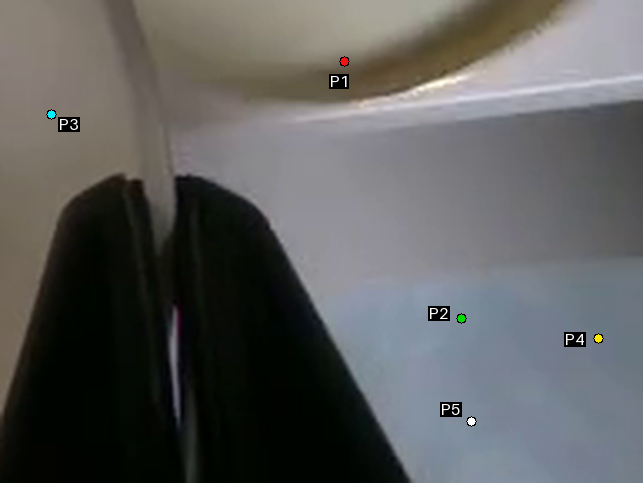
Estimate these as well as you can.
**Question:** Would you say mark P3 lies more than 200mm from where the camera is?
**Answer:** No.

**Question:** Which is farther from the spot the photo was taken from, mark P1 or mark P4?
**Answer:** Mark P4.

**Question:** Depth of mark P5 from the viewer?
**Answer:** Approx. 675mm.

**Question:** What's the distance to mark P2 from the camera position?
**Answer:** Approx. 687mm.

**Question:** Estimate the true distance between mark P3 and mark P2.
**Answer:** Approx. 545mm.

